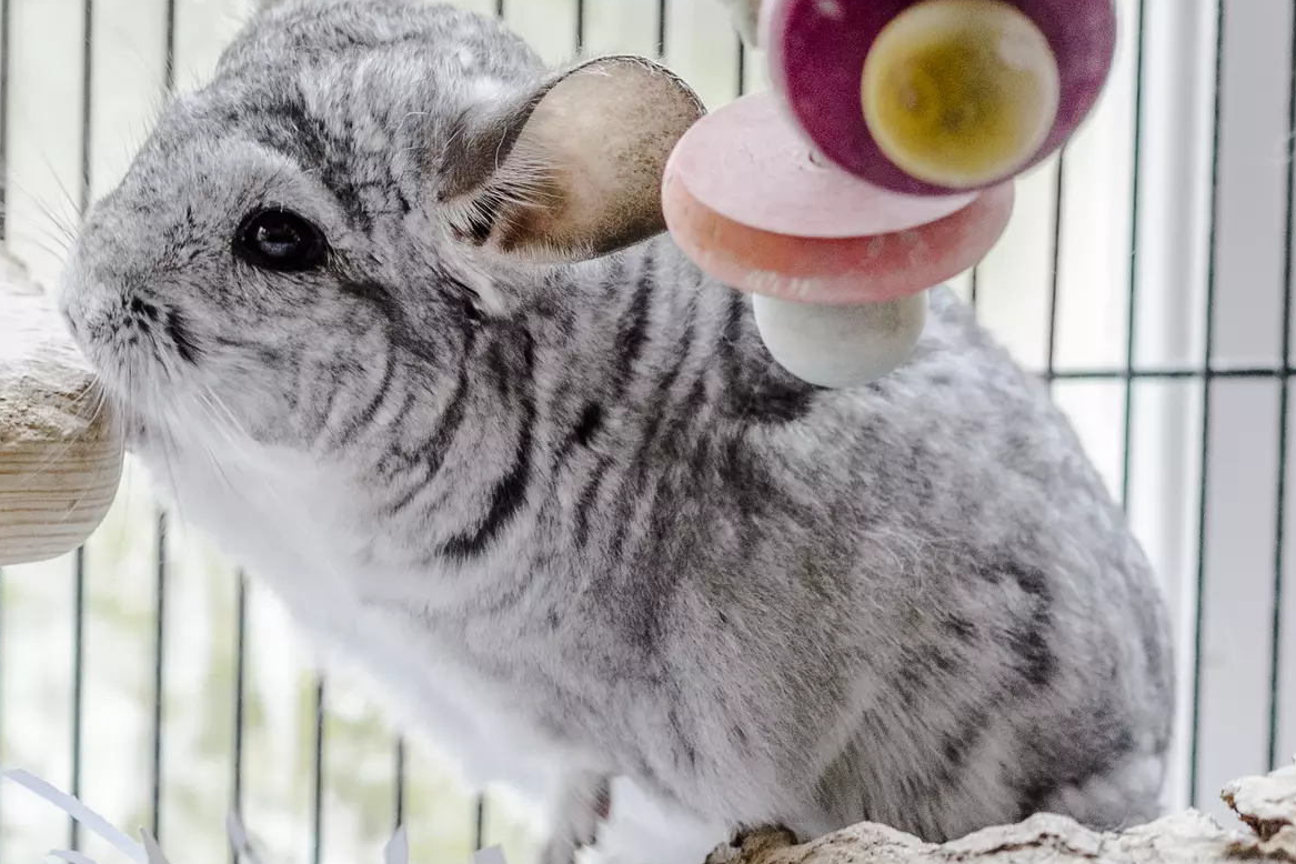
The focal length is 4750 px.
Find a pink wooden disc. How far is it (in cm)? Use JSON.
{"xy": [795, 189], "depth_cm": 64.4}
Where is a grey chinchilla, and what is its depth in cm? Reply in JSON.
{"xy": [596, 449], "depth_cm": 92.6}
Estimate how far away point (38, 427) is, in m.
0.775
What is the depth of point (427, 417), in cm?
91.1
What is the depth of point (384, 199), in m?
0.889
